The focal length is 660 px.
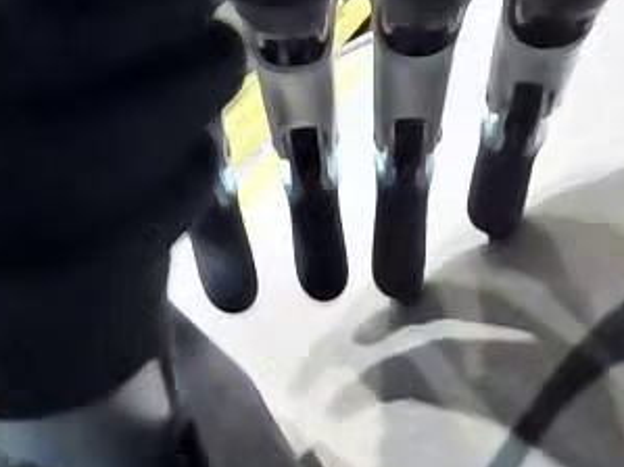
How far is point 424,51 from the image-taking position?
0.106 m

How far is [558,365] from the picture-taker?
10.9cm

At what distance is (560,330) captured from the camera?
0.114 meters

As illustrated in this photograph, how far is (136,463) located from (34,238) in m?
0.037

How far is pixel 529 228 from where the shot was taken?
142 mm

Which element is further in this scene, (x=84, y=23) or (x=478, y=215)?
(x=478, y=215)

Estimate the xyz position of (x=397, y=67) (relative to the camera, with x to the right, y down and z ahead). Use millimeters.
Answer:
(14, -26, 112)

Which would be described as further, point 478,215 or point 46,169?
point 478,215

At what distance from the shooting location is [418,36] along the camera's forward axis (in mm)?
103

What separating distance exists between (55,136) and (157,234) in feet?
0.048

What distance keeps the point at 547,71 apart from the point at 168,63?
0.239 feet

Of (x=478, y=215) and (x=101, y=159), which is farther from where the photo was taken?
(x=478, y=215)

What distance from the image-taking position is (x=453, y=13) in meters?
0.101

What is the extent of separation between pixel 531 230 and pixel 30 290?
0.362 feet

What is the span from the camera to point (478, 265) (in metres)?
0.145

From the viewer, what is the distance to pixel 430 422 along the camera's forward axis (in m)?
0.119

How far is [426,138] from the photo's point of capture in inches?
4.80

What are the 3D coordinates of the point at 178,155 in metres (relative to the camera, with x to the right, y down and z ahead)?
(-0.012, -0.007, 0.063)

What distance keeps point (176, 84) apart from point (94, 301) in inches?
0.85

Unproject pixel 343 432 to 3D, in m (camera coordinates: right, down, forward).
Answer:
(0.007, 0.042, 0.134)
